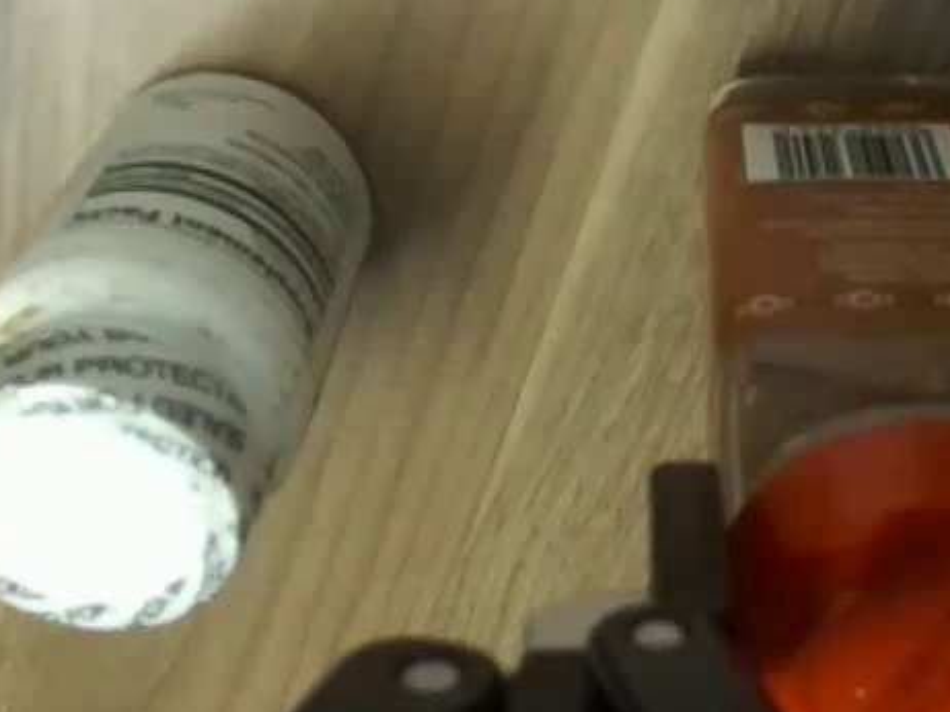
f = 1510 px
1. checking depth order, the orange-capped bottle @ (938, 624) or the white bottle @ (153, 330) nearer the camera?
orange-capped bottle
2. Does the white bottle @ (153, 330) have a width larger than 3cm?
Yes
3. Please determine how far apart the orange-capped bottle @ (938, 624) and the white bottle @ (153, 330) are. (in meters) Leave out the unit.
0.10
